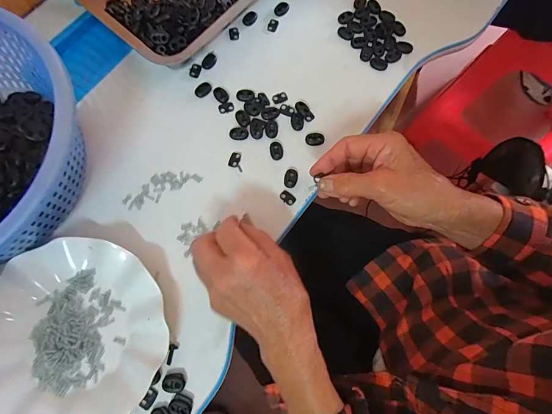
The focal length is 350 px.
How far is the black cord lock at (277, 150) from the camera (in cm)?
39.6
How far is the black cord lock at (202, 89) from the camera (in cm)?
41.7
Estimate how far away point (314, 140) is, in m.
0.398
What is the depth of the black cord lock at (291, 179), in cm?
38.9
